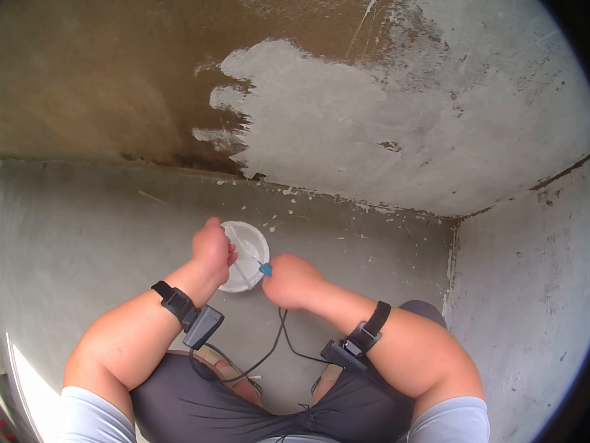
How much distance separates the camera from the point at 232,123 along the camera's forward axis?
407 millimetres

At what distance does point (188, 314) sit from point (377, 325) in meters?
0.255

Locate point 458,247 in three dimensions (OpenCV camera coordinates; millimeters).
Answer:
(649, 104, 713)

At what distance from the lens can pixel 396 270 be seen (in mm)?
704

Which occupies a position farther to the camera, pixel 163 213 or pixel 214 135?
pixel 163 213

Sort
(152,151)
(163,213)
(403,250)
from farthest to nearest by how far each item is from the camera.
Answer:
(403,250) → (163,213) → (152,151)

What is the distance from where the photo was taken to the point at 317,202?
0.717 metres

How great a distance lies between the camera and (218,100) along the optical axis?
33.8 cm

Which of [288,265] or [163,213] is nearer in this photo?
[288,265]

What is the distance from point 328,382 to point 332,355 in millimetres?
387

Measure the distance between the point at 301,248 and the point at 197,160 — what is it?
15.81 inches

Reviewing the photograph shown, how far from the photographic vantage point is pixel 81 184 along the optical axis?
611 mm

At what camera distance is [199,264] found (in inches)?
12.30

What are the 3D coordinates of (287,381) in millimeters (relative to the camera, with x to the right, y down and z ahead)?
(-11, 521, 603)

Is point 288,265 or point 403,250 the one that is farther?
point 403,250

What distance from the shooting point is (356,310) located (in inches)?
11.06

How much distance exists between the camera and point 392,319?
0.258 metres

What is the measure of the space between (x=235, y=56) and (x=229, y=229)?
1.186 ft

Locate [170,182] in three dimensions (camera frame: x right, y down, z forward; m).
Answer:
(-0.414, -0.129, 0.665)

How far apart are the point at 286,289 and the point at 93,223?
787 mm

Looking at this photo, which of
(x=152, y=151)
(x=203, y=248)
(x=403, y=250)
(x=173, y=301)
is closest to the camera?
(x=173, y=301)

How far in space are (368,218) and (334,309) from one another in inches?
19.65

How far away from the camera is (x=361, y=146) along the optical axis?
16.96 inches
